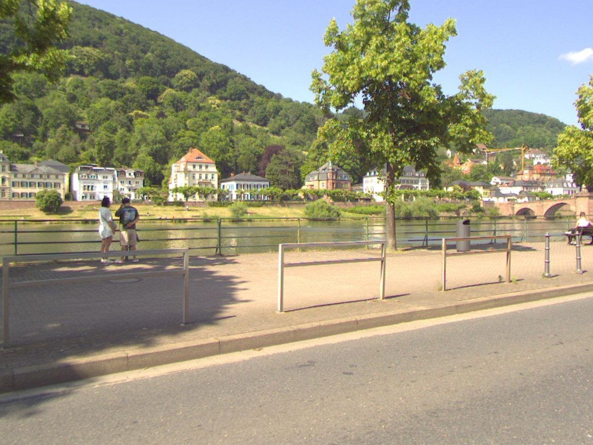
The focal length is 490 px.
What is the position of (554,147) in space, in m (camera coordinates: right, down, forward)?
(11.53, -3.26, 23.07)

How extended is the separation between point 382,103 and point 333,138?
1.99 m

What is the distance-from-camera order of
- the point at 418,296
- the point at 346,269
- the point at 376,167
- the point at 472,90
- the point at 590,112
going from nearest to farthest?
the point at 418,296
the point at 346,269
the point at 472,90
the point at 376,167
the point at 590,112

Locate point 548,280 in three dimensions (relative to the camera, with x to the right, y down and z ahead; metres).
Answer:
(4.88, 1.07, 10.12)

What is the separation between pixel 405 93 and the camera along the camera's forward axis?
50.4 ft

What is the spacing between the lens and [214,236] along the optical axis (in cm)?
1404

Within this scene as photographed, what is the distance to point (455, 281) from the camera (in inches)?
377

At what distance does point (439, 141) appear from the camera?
18.4 meters

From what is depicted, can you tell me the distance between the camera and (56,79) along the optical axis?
1066 centimetres

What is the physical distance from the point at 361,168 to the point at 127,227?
8.78 meters

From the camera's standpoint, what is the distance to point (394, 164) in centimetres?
1512

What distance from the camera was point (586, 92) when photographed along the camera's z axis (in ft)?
71.1

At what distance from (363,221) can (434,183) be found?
259cm

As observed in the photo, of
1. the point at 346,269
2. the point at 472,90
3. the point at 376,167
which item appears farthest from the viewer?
the point at 376,167

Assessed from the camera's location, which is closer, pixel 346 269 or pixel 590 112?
pixel 346 269

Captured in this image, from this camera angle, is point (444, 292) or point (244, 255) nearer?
point (444, 292)

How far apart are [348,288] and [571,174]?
19.9 metres

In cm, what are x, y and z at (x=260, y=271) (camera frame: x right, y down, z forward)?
(-80, 102, 1069)

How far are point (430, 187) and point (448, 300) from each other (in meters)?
9.27

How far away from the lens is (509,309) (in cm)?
793

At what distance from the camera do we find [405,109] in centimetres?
1538

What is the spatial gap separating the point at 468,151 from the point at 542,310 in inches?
379

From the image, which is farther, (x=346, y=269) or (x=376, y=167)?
(x=376, y=167)
